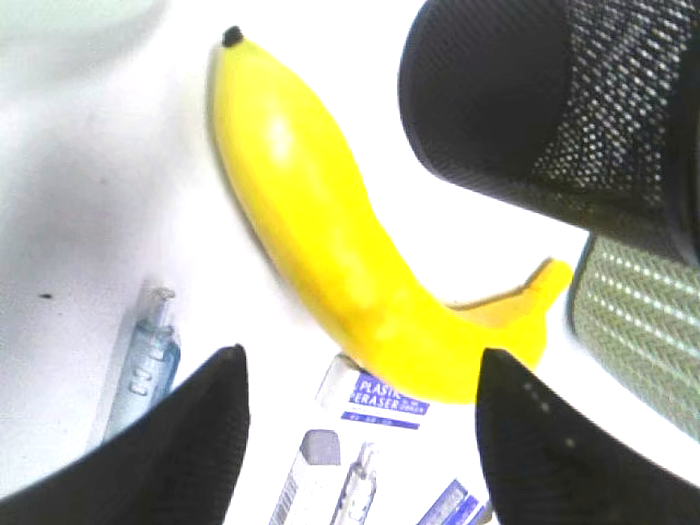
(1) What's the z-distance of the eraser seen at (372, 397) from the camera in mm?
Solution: approx. 209 mm
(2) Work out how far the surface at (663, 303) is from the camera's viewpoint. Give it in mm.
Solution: approx. 213 mm
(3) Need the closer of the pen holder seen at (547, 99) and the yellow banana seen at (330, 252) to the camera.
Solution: the pen holder
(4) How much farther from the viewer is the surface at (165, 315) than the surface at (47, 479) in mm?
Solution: approx. 93 mm
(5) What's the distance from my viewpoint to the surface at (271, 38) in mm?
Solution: approx. 157 mm
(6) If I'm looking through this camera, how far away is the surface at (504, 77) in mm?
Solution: approx. 136 mm
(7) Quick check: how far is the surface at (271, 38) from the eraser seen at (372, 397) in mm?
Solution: approx. 134 mm
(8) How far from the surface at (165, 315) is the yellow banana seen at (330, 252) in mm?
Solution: approx. 55 mm
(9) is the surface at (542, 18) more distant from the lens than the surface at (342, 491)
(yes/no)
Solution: no
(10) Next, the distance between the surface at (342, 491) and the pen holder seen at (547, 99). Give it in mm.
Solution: approx. 181 mm
